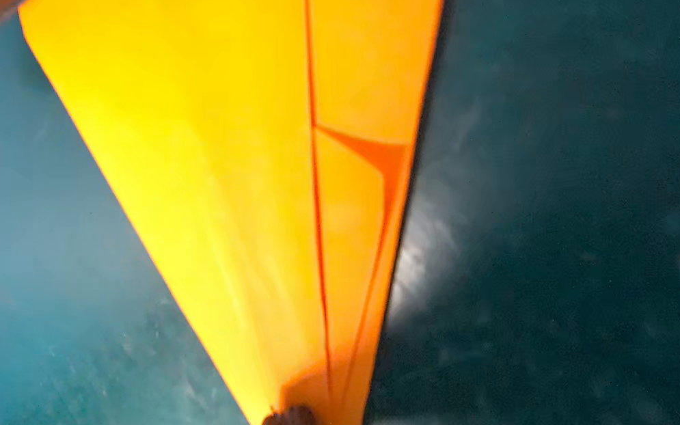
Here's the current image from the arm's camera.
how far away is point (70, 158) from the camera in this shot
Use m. about 0.108 m
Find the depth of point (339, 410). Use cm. about 9.2 cm
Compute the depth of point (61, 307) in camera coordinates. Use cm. about 13.1 cm
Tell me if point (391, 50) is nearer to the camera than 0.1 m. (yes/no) yes
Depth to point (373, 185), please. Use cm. about 7.3 cm
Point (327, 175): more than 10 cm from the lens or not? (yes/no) no
